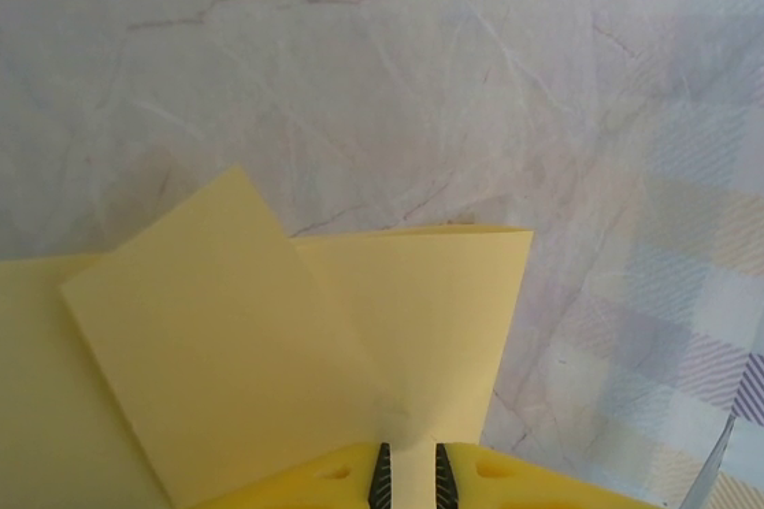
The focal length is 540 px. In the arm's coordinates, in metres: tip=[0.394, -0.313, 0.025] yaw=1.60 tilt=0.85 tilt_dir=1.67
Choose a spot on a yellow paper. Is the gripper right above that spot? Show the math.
Yellow paper: pixel (240, 379)
Where the gripper would land: (393, 458)
Error right in the picture: about -0.026 m
Error up in the picture: about 0.031 m
Picture right, in the arm's axes = (cos(yaw), sin(yaw)) = (cos(1.60), sin(1.60)) = (-0.029, 1.000)
Picture up, in the arm's axes = (-sin(yaw), cos(yaw)) = (-1.000, -0.029)
Move = error right * picture right + error up * picture up = -0.026 * (-0.029, 1.000) + 0.031 * (-1.000, -0.029) = (-0.030, -0.027) m
Target = tip + move = (0.394, -0.313) + (-0.030, -0.027) = (0.364, -0.340) m
Length of the move = sqrt((-0.030)^2 + (-0.027)^2) = 0.040 m
Lined up (within 0.02 m)? 0.040 >= 0.02, so no
